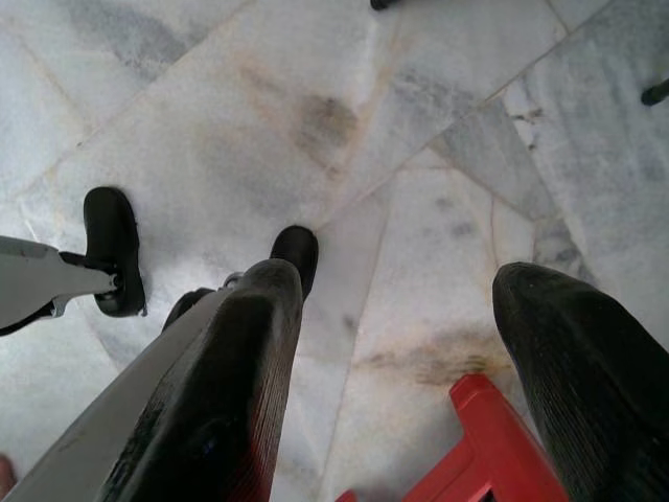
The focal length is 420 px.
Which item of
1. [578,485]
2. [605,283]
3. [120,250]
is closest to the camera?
[578,485]

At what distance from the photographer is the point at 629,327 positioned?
6.5 centimetres

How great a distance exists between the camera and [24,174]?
0.625 metres

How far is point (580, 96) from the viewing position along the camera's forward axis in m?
0.630

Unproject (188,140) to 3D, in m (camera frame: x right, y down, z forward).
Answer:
(-0.219, -0.160, 0.621)

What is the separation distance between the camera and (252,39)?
60.5 cm

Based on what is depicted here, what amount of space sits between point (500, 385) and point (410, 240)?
282 millimetres

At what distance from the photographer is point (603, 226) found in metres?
0.658

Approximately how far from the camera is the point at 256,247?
643 mm

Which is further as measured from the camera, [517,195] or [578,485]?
[517,195]

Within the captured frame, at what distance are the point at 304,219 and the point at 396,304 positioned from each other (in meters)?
0.196

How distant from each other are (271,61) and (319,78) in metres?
0.074

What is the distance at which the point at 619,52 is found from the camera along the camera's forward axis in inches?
24.53

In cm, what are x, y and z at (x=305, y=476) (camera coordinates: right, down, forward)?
(-5.1, 38.0, 70.0)

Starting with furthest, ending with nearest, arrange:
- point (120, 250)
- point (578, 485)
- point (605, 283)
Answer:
1. point (605, 283)
2. point (120, 250)
3. point (578, 485)

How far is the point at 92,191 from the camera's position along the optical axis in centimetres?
61.9

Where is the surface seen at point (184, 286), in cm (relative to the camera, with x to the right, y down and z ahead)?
(-23.5, 5.8, 64.9)

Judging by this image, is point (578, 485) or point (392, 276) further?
point (392, 276)

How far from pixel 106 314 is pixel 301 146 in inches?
14.92

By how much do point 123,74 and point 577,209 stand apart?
0.714 m

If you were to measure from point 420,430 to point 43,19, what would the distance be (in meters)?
0.846

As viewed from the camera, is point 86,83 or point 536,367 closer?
point 536,367

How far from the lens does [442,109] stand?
623 mm
